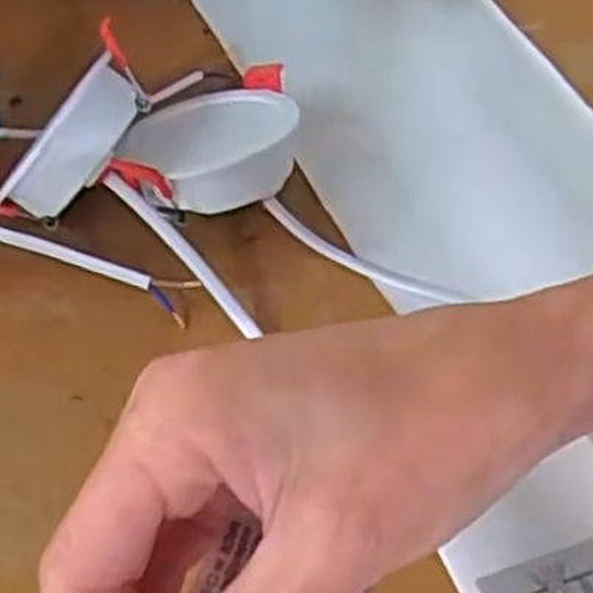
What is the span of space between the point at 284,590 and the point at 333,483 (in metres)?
0.023

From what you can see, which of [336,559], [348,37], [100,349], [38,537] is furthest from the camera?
[348,37]

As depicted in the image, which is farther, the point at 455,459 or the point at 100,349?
the point at 100,349

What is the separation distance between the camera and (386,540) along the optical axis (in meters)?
0.200

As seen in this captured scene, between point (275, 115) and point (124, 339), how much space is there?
108mm

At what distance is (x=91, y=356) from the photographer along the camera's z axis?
14.66 inches

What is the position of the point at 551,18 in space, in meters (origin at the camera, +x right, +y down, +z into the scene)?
(0.119, -0.130, 0.484)

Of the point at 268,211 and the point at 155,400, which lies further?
the point at 268,211

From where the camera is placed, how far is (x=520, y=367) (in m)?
0.211

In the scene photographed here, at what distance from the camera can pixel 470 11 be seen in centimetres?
48.7

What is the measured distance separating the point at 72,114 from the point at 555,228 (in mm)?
191

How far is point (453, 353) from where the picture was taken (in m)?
0.211

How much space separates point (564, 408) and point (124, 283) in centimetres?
21.0

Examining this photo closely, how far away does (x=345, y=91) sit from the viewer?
0.458 metres

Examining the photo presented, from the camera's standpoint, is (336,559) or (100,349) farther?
(100,349)

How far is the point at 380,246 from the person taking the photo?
1.337 feet

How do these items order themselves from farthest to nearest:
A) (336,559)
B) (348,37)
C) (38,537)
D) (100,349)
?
(348,37)
(100,349)
(38,537)
(336,559)

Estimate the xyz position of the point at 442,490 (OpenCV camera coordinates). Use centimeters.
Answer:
(2.9, 3.8, 20.2)

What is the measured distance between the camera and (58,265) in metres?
0.391

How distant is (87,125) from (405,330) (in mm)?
198

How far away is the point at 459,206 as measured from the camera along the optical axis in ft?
1.362

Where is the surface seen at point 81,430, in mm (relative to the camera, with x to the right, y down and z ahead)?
(-75, 47, 356)

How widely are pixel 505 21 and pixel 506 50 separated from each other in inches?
1.03
